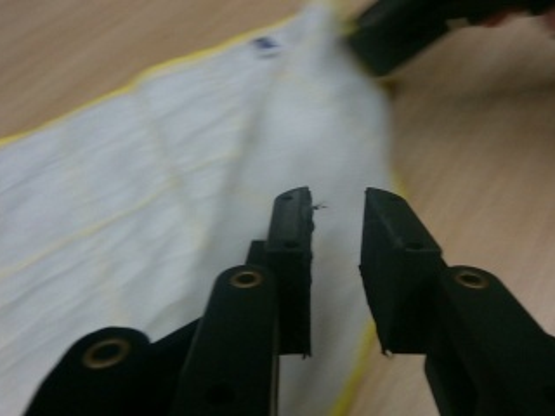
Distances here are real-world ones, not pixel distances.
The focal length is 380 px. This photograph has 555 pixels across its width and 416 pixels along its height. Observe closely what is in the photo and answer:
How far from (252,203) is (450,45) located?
0.158 meters

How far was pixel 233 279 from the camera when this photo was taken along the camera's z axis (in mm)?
71

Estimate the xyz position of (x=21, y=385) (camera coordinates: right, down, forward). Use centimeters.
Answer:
(-10.3, 7.2, 15.8)

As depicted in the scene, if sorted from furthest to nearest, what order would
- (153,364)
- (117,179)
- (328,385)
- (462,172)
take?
(117,179)
(462,172)
(328,385)
(153,364)

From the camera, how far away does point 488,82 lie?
0.204 m

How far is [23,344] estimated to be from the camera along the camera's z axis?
0.167m

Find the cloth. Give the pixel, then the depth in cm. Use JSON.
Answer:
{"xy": [108, 208], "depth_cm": 19.8}

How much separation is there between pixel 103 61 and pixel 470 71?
0.784 ft

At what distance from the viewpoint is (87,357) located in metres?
0.057

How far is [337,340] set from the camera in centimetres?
14.7

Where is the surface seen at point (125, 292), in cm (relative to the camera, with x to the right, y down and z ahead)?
(-6.7, 3.8, 17.2)

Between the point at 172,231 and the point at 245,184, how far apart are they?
1.65 inches

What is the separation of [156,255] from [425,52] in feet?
0.632

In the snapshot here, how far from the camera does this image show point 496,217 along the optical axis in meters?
0.162

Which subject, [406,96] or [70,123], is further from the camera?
[70,123]

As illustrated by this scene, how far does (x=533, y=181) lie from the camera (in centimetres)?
16.9

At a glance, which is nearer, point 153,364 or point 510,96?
point 153,364

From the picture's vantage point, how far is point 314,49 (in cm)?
24.0
